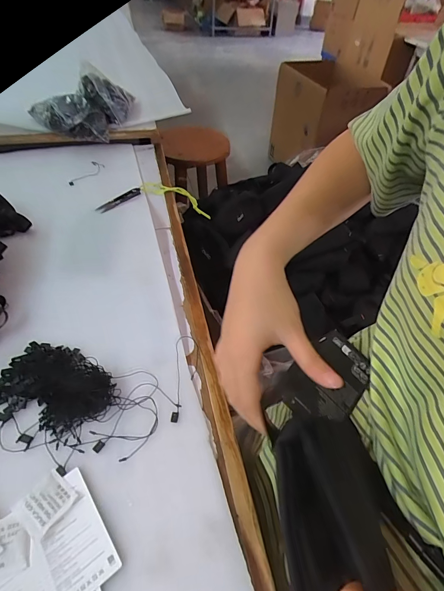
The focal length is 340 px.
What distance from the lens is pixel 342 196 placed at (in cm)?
34.1

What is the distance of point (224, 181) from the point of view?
1329 mm

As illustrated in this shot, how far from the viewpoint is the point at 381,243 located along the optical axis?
0.814 m

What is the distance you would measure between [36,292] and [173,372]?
0.225m

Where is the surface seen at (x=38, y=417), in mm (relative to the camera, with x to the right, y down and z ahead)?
(-183, 122, 336)

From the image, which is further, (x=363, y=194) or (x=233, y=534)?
(x=363, y=194)

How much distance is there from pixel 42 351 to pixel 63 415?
0.279 feet

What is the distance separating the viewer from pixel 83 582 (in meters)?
0.252

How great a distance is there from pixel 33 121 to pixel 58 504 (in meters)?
0.747

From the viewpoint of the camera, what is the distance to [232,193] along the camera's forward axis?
37.47 inches

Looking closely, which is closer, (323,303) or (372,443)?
(372,443)

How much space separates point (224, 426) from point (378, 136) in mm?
306

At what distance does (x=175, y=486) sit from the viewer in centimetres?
30.0

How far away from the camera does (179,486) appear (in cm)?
30.0

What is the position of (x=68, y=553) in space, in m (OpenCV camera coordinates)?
(-0.121, 0.203, 0.264)

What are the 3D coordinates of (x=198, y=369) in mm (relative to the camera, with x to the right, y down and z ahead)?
(-27, 86, 388)

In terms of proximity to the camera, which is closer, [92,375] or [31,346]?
[92,375]

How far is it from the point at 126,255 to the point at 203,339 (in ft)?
0.624

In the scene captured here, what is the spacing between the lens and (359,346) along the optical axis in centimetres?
34.4

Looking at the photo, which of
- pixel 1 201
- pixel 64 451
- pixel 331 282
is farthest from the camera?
pixel 331 282

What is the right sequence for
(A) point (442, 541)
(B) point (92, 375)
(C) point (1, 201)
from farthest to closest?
1. (C) point (1, 201)
2. (B) point (92, 375)
3. (A) point (442, 541)

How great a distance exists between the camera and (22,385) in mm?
355

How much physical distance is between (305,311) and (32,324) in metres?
0.547
